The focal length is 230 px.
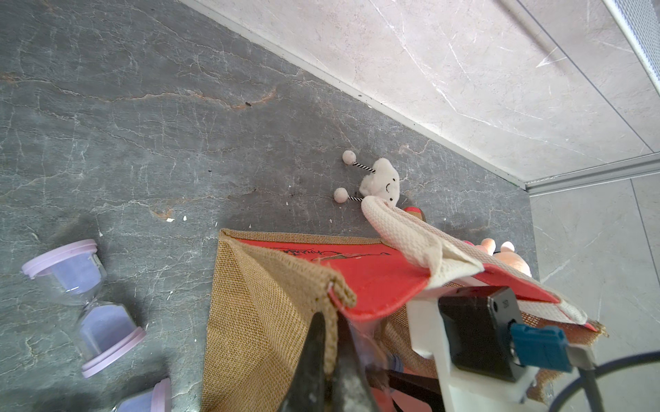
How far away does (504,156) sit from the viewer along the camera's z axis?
1.899ft

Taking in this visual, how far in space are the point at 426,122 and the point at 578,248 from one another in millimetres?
509

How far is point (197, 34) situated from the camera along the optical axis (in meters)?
0.313

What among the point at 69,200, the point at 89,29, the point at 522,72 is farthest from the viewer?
the point at 522,72

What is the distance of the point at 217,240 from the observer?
0.275 meters

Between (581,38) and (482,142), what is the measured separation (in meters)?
0.237

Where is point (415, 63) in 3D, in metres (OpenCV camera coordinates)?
(0.142, -0.207, 0.380)

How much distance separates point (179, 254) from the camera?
256mm

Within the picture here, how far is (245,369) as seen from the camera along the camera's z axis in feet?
0.763

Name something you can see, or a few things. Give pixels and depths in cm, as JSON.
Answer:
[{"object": "white cloud plush", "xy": [380, 179], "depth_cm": 36.1}]

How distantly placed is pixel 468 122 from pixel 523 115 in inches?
3.81

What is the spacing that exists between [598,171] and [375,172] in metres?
0.621

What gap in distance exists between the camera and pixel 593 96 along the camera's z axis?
1.303 ft

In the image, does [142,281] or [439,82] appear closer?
[142,281]

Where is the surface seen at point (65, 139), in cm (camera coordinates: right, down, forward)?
(-26.6, -5.5, 23.2)

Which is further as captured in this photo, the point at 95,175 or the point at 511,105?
the point at 511,105

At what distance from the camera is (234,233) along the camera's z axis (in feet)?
0.929

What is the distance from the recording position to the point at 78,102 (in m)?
0.242
